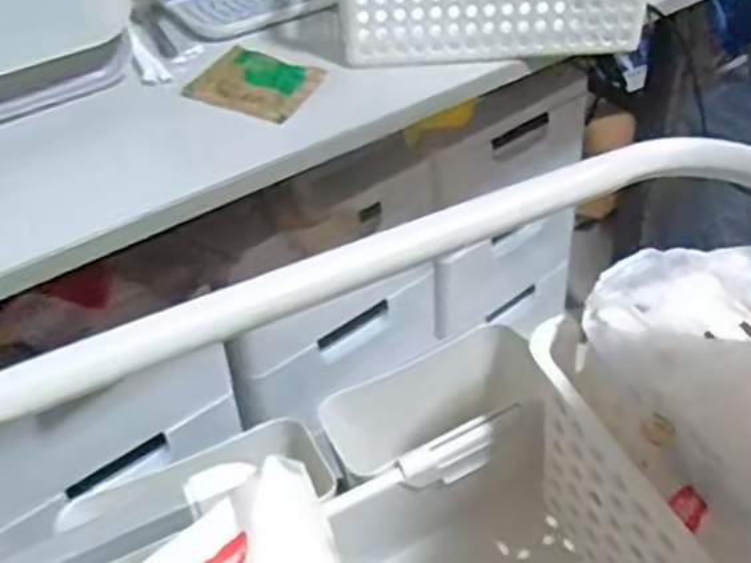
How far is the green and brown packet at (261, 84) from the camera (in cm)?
67.9
